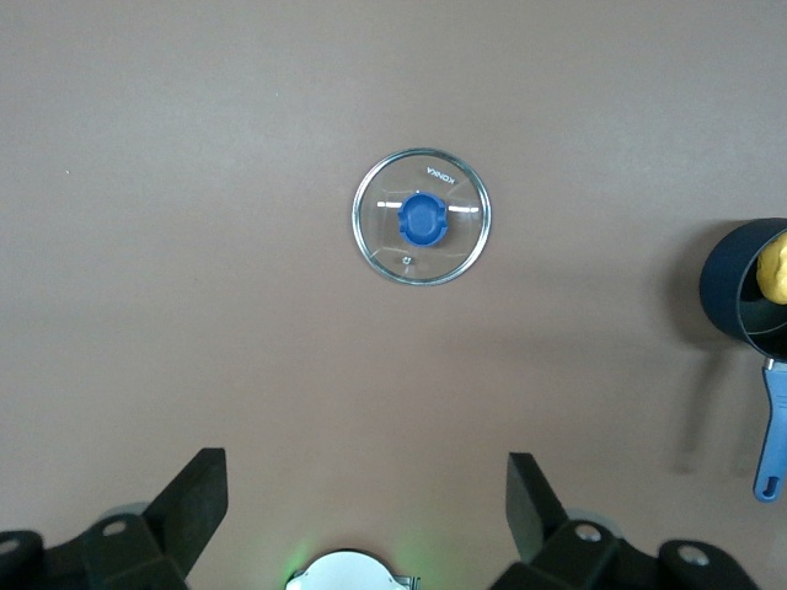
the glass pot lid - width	17 centimetres
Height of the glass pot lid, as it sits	6 centimetres
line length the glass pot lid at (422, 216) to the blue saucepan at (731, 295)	37 centimetres
